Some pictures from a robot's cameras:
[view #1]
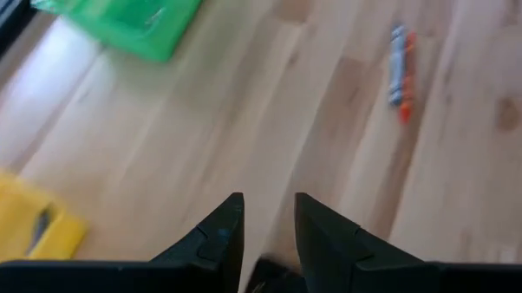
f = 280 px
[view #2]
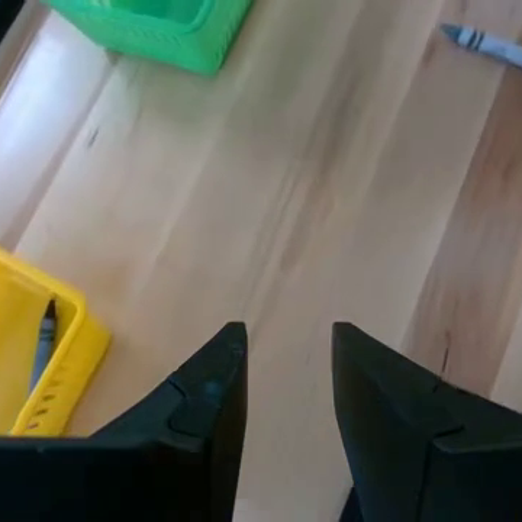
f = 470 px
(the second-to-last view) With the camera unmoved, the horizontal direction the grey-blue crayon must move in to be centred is left.
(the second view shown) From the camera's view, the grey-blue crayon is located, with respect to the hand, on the right.
